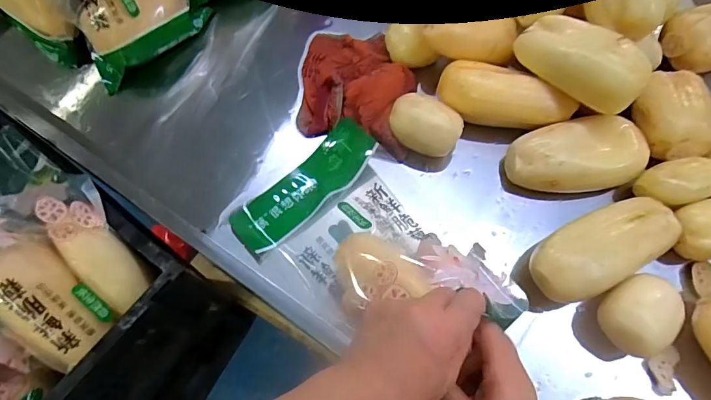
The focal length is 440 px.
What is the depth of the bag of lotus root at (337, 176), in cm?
46.3
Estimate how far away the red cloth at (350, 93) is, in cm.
56.2
